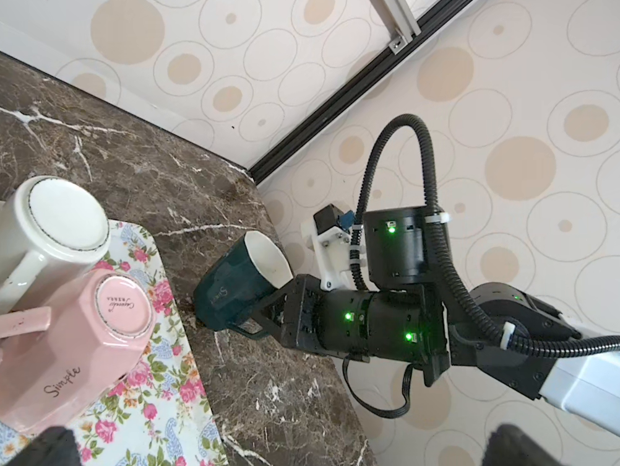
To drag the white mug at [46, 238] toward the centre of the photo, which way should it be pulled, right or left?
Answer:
right
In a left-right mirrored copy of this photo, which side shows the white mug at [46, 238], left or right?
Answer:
right
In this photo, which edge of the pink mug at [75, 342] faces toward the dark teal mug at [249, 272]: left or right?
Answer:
right
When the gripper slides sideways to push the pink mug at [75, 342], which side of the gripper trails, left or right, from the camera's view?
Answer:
right
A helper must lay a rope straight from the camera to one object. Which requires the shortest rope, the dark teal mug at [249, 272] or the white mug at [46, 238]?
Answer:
the white mug
